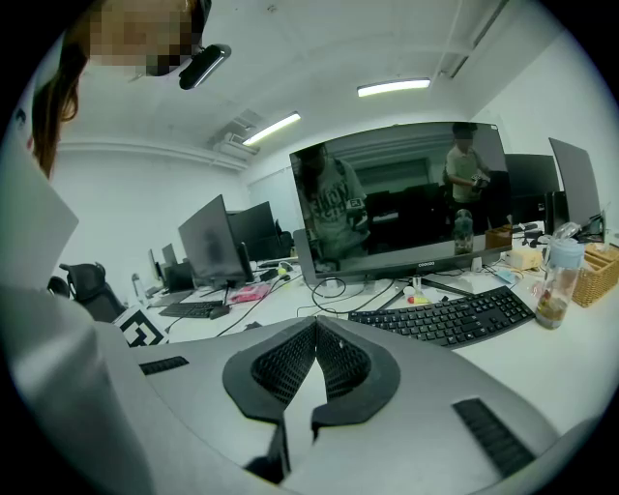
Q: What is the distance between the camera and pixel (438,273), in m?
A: 0.411 m from the camera.
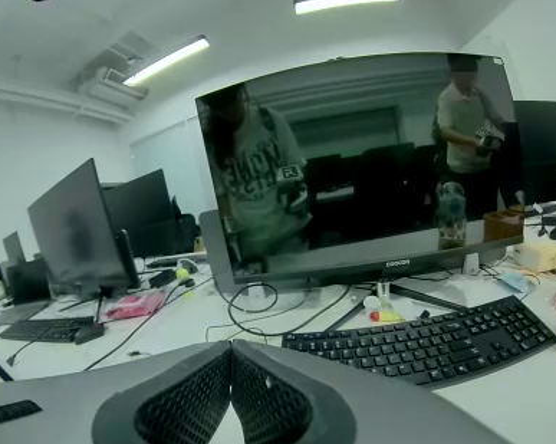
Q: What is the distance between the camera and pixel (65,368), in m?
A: 0.258 m from the camera.
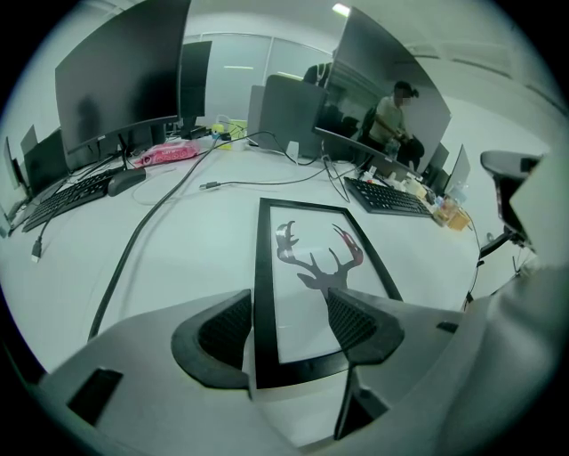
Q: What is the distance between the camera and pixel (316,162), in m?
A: 0.442 m from the camera.
